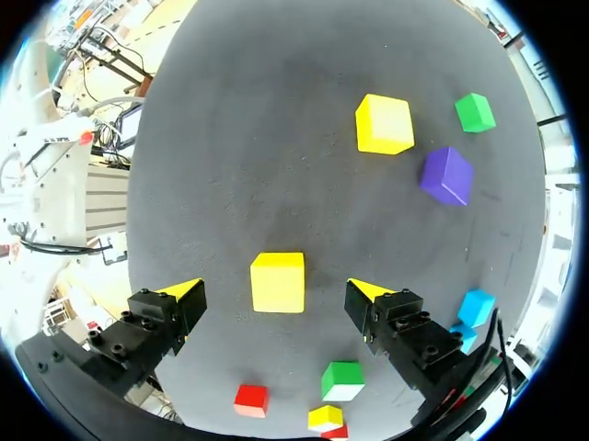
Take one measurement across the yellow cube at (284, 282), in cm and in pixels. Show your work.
Physical span ≈ 2.9 cm
Endpoints: (251, 282), (305, 282)
Span in pixels = 305 − 251 = 54 px
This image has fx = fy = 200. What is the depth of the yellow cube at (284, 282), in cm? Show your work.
Distance from the camera = focal length × physical span ÷ span in pixels = 200 × 2.9 ÷ 54 = 10.7 cm
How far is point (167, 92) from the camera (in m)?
0.131
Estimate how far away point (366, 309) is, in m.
0.076
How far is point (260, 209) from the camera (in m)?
0.129
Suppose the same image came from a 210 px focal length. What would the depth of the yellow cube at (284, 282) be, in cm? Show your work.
Distance from the camera = focal length × physical span ÷ span in pixels = 210 × 2.9 ÷ 54 = 11.3 cm
